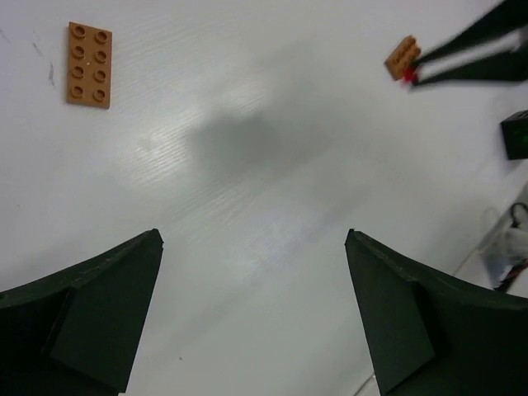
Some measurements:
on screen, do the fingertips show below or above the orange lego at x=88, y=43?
Below.
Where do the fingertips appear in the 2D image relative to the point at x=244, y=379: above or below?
Above.
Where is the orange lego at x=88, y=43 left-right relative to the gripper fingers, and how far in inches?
5 inches to the left.
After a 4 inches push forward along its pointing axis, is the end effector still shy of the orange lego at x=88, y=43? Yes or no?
Yes.
